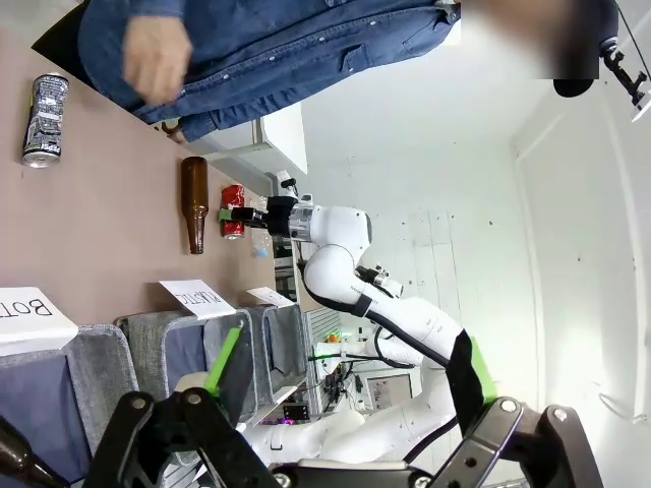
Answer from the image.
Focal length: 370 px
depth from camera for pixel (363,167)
3.67 m
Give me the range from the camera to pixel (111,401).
0.39 m
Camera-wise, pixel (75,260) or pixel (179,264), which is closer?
pixel (75,260)
